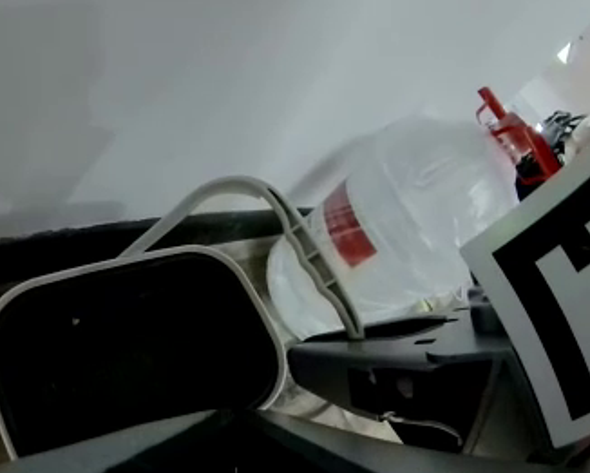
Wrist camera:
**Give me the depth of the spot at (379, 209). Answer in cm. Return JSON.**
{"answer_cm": 40.5}

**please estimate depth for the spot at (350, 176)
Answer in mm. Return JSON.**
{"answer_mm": 484}

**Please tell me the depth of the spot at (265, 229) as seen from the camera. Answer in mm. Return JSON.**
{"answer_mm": 619}

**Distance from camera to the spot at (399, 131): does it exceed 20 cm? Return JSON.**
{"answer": true}

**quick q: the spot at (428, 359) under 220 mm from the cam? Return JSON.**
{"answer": true}

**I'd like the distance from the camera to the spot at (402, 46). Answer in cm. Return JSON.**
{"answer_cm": 35.2}

